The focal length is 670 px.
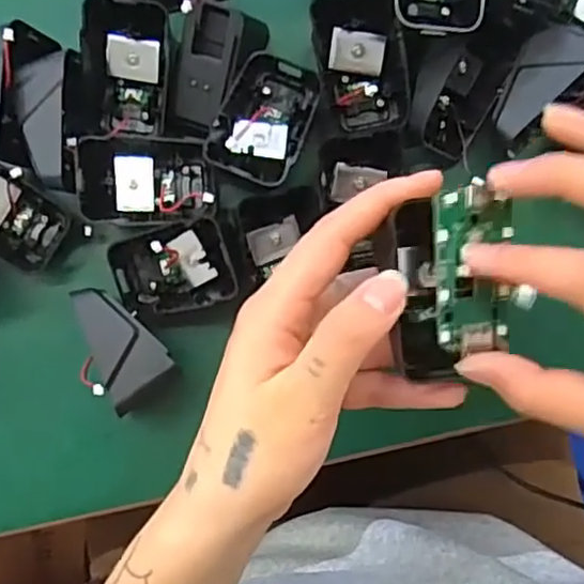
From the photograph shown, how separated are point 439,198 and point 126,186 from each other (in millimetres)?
183

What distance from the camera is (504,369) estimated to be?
0.810ft

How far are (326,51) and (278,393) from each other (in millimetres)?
198

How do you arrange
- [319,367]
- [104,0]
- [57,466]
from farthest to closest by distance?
[57,466] → [104,0] → [319,367]

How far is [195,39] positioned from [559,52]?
182mm

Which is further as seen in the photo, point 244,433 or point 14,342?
point 14,342

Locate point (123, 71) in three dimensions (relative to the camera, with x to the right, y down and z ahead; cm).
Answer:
(-9.0, -11.7, 37.0)

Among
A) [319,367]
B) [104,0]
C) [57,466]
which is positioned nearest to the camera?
[319,367]

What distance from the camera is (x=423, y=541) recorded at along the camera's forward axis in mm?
367

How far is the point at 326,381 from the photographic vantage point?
0.233m

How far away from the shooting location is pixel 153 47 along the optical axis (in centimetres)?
36.2

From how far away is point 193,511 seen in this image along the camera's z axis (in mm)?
249

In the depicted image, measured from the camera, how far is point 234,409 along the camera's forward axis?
0.243 meters

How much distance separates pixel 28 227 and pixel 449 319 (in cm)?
24.4

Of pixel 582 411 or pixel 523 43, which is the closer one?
pixel 582 411

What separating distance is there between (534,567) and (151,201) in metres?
0.333

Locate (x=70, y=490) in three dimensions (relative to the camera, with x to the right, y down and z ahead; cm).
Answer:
(-12.5, 11.3, 37.7)

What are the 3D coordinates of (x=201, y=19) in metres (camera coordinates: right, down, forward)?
(-0.045, -0.136, 0.351)

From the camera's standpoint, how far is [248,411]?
240 millimetres

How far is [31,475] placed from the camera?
37.9 cm

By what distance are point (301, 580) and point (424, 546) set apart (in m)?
0.072

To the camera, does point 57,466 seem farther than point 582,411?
Yes

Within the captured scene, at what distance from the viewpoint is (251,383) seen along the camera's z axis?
0.243 metres
